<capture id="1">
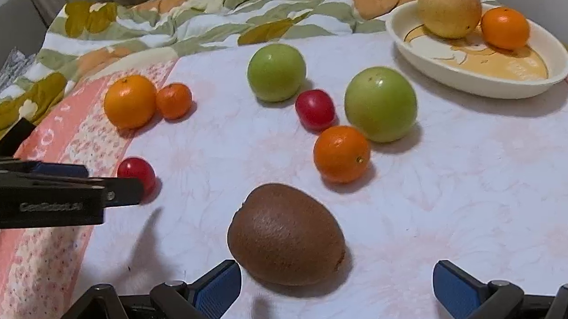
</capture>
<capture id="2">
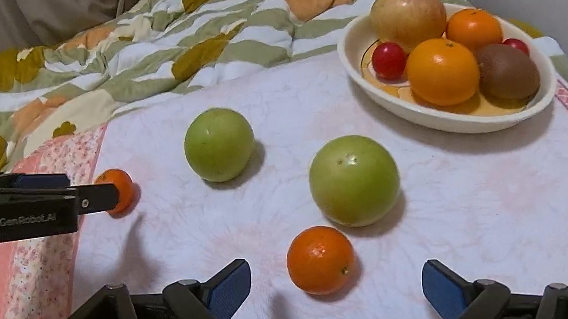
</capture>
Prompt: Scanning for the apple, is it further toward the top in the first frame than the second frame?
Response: Yes.

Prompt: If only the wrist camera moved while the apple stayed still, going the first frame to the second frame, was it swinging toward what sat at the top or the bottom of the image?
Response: The top.

